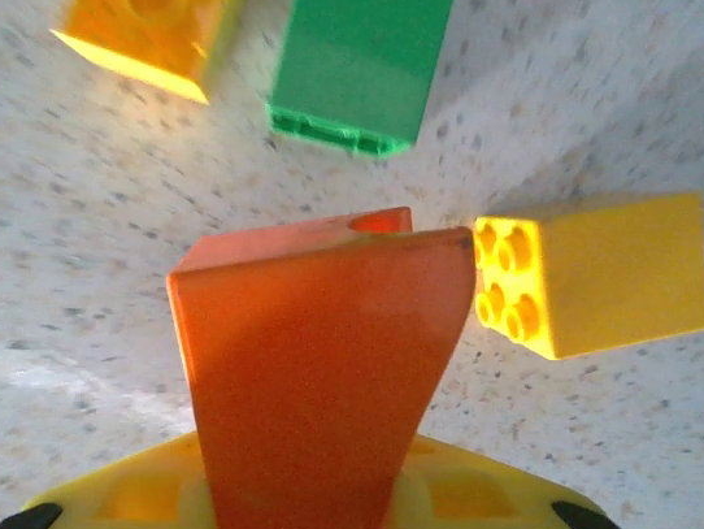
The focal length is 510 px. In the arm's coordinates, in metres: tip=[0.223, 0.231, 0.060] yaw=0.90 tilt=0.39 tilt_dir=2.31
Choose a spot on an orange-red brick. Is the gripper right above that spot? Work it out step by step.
Orange-red brick: at (313, 374)
Going straight down, the gripper lands at: (303, 450)
Offset right in the picture ≈ -0.001 m
Offset up in the picture ≈ 0.022 m
Picture right, in the arm's axes = (cos(yaw), sin(yaw)) = (cos(0.90), sin(0.90)) = (0.622, 0.783)
Picture up, in the arm's axes = (-sin(yaw), cos(yaw)) = (-0.783, 0.622)
Move = offset right · picture right + offset up · picture up = -0.001 · (0.622, 0.783) + 0.022 · (-0.783, 0.622) = (-0.018, 0.013) m
Target = tip + move = (0.223, 0.231) + (-0.018, 0.013) = (0.205, 0.244) m
Length of the move = √((-0.018)² + 0.013²) = 0.022 m
Lined up (within 0.02 m)? 0.022 ≥ 0.02, so no
